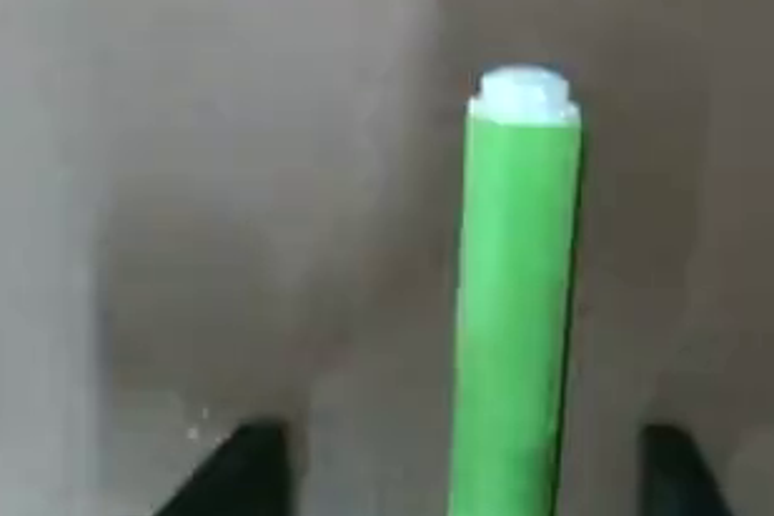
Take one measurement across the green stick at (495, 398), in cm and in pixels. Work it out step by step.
Real size: about 1.5 cm
Edges: (456, 396), (559, 403)
Size in pixels = sqrt((559 - 456)^2 + (403 - 396)^2) = 103 px
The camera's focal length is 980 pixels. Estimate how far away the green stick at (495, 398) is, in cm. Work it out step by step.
Depth = focal length * real size / size in pixels = 980 * 1.5 / 103 = 14.3 cm
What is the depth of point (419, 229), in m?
0.140
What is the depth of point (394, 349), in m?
0.143
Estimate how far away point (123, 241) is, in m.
0.142
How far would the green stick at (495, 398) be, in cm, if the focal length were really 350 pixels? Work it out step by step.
Depth = focal length * real size / size in pixels = 350 * 1.5 / 103 = 5.1 cm
